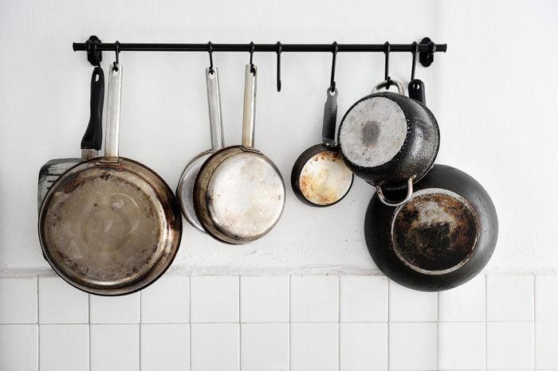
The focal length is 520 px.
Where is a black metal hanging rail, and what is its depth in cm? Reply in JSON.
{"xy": [277, 48], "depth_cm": 102.2}
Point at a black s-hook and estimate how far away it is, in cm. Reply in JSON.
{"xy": [414, 82], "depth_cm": 104.7}
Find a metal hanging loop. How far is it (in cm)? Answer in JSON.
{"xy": [333, 65], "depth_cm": 102.3}
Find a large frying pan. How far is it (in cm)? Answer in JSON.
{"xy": [110, 218], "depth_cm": 100.0}
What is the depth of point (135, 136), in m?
1.080
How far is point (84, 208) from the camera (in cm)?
99.3
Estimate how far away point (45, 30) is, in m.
1.064
